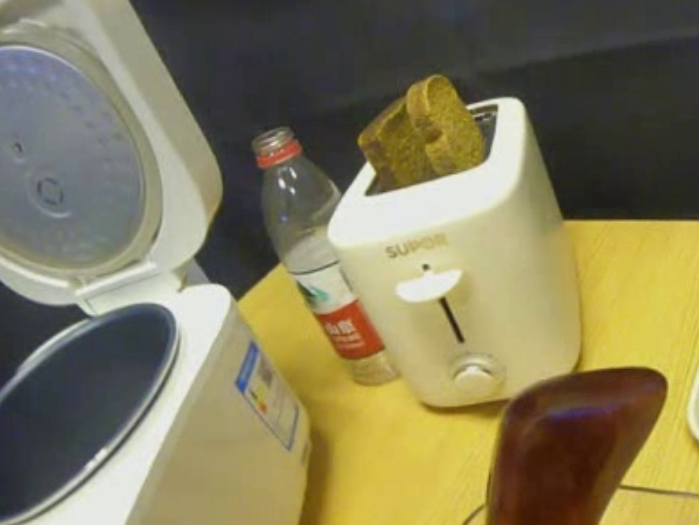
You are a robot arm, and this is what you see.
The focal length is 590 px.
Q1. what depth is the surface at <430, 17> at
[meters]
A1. 0.538

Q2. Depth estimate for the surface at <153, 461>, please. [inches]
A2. 8.5

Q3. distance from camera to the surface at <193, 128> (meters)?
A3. 0.300

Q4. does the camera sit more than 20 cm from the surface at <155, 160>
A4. Yes

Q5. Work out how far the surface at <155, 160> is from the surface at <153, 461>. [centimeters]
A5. 16.8

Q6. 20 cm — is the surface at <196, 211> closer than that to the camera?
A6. No

